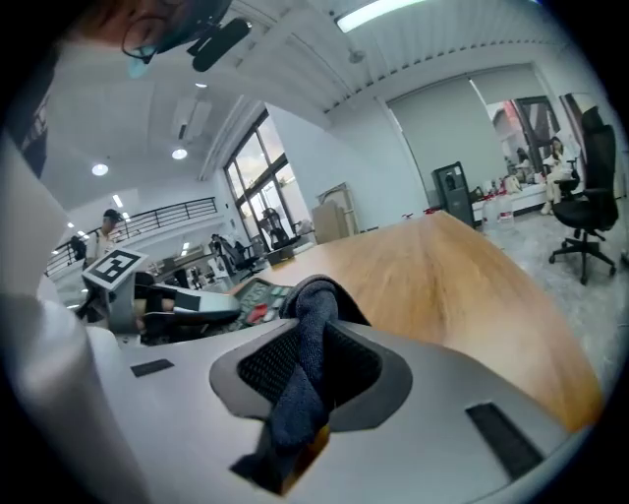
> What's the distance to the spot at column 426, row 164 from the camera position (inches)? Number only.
75.7
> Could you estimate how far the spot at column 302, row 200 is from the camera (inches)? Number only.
147.7
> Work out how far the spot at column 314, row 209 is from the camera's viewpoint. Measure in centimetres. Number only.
317.4
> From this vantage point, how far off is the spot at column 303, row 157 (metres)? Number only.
2.979
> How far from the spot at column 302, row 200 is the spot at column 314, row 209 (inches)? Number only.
30.2
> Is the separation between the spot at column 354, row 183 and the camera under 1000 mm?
Nope
